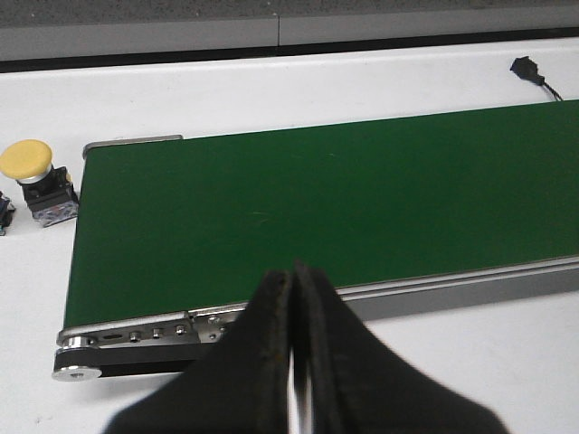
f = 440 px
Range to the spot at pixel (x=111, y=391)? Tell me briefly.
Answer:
Depth: 12.7 inches.
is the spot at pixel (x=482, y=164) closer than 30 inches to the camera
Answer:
Yes.
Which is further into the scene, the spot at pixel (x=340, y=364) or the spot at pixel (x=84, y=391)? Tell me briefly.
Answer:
The spot at pixel (x=84, y=391).
